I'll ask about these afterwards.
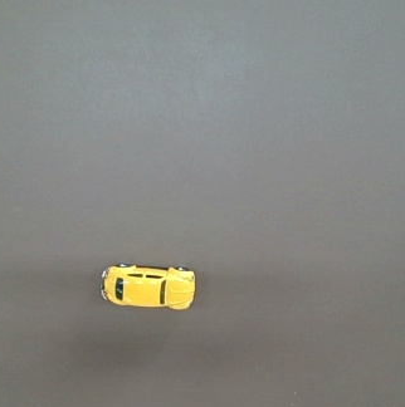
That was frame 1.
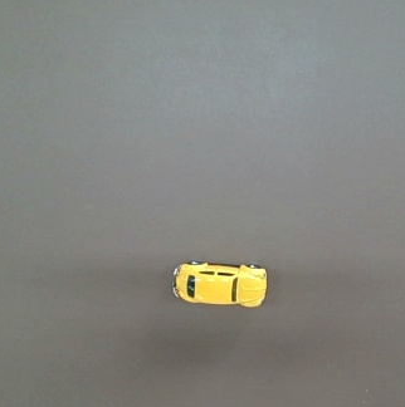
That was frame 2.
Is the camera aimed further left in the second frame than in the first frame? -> yes
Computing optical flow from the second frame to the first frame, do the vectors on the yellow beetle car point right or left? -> left
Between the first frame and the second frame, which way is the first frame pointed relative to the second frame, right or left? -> right
